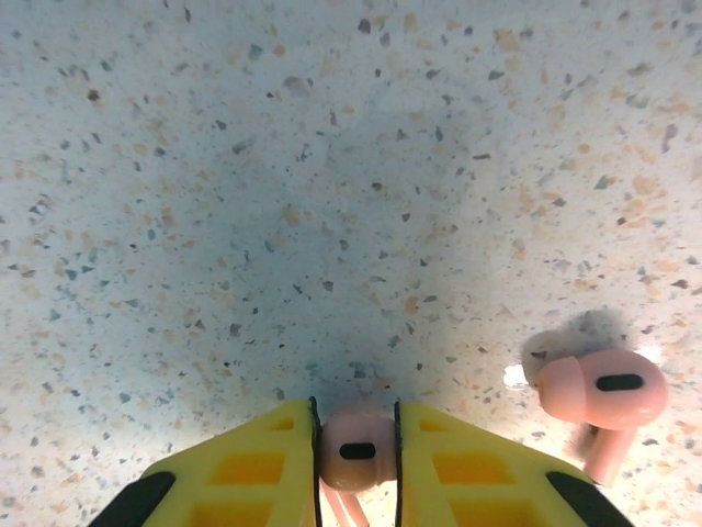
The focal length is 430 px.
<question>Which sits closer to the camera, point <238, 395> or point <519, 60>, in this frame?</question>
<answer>point <519, 60></answer>
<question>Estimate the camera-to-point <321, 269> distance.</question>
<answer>about 9.2 cm</answer>
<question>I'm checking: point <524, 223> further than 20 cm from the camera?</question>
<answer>no</answer>
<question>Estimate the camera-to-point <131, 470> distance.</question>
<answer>about 10.9 cm</answer>
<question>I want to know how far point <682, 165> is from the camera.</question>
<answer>about 8.1 cm</answer>
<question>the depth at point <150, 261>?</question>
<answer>about 9.5 cm</answer>
